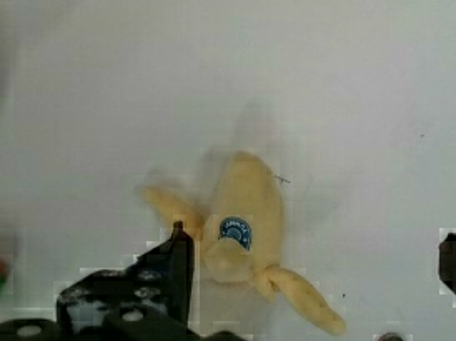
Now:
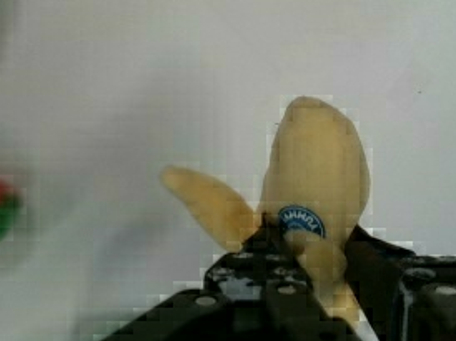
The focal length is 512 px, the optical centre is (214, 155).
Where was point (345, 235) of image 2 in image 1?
moved
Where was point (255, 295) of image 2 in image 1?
on the gripper
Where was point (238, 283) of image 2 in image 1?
on the gripper
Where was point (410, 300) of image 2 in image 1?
on the gripper
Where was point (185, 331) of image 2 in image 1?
on the gripper
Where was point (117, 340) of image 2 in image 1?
on the gripper
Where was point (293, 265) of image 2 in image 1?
on the gripper
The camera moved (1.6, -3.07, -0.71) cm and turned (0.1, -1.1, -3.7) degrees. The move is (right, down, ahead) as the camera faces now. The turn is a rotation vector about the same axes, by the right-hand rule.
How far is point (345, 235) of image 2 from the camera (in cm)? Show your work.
Match in image 1: it moved, so can't triangulate
Depth: about 16.7 cm
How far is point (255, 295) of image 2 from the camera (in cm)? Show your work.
Match in image 1: it moves with the camera, so can't triangulate
Depth: about 11.2 cm
